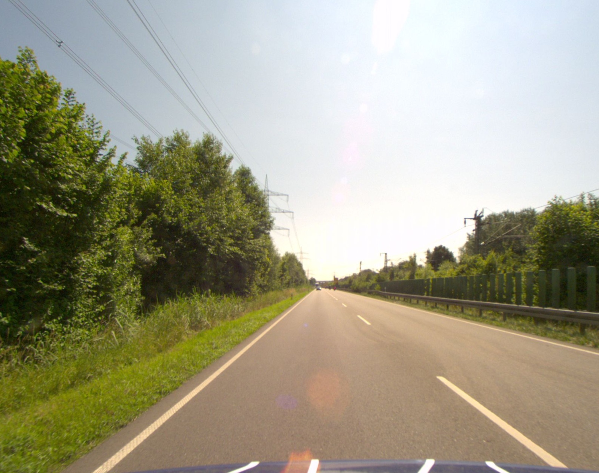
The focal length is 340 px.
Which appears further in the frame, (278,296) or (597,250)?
(278,296)

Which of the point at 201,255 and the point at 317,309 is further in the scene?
the point at 317,309

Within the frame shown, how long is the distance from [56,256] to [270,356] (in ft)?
19.4

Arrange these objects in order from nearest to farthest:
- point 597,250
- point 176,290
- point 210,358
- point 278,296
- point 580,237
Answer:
point 210,358 → point 597,250 → point 580,237 → point 176,290 → point 278,296

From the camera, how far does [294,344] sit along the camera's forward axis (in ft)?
31.1

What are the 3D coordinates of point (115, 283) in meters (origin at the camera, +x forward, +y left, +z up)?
(11.25, 5.95, -1.59)

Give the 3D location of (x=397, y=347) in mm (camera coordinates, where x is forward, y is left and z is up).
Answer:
(8647, -2627, -2947)

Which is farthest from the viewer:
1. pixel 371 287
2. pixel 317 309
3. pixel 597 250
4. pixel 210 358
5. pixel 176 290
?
pixel 371 287

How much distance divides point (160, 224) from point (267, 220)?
1329cm

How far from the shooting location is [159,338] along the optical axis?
376 inches

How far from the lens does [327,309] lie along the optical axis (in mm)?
22953

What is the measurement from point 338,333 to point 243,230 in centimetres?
1293

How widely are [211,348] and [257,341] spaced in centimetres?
195

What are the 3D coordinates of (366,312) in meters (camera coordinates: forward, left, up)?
(19.83, -4.04, -4.55)

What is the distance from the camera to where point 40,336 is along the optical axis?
815 cm

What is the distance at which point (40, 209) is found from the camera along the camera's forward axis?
7.44 metres

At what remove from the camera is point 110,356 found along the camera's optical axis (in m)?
7.24

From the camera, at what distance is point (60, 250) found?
356 inches

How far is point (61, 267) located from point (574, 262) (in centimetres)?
1755

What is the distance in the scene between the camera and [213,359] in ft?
25.0

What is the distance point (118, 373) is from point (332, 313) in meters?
14.5

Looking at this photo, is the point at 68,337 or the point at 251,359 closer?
the point at 251,359

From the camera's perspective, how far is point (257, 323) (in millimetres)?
14338
